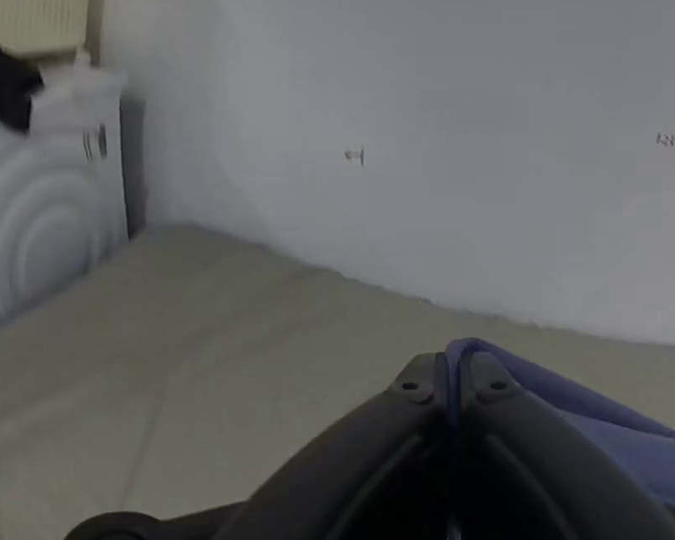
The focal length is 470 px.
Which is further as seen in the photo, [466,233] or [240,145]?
[240,145]

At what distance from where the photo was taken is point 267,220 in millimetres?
1213

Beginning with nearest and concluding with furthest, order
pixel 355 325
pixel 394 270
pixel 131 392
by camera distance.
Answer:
1. pixel 131 392
2. pixel 355 325
3. pixel 394 270

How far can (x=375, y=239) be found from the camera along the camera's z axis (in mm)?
1119

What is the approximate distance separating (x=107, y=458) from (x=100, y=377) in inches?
6.23

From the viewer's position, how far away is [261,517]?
0.213 ft

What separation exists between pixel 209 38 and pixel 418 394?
1.153m

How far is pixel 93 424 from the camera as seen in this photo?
675 mm

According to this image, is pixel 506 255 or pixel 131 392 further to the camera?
pixel 506 255

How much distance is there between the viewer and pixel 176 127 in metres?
1.198

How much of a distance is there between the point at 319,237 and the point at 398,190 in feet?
0.805

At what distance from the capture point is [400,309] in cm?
102.9

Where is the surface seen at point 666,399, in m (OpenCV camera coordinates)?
(0.630, 0.302, 0.788)

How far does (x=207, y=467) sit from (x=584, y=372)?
71.2 cm

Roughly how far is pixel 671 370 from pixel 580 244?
363 mm

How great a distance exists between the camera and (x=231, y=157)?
1.169m

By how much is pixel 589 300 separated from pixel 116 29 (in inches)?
55.96

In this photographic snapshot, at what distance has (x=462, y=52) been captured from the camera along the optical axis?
2.768ft

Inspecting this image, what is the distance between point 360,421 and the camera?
0.091m

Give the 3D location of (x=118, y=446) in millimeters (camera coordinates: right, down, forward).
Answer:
(-330, 272, 655)

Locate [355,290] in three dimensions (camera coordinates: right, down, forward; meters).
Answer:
(0.038, 0.047, 1.065)

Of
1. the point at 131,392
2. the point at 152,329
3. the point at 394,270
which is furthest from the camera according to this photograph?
the point at 394,270

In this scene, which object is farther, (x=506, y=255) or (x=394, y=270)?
(x=394, y=270)
